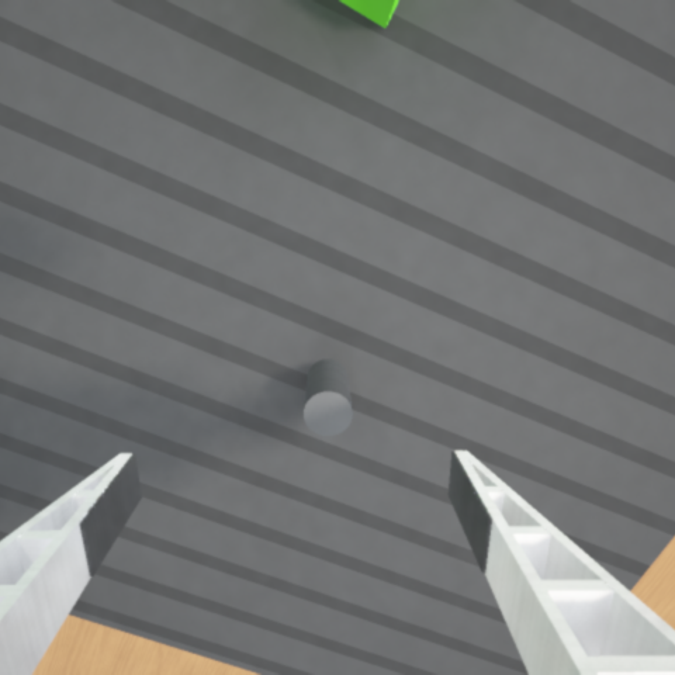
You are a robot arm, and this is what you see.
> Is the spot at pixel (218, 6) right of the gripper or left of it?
left
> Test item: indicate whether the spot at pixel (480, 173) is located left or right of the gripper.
right
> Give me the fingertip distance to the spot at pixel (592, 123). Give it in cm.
approx. 22.1 centimetres
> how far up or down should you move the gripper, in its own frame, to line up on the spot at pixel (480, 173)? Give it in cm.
up 10.5 centimetres
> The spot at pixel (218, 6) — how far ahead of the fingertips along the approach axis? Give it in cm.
approx. 10.7 centimetres
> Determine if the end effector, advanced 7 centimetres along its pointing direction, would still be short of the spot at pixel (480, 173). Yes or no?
yes
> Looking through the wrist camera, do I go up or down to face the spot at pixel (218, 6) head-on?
up
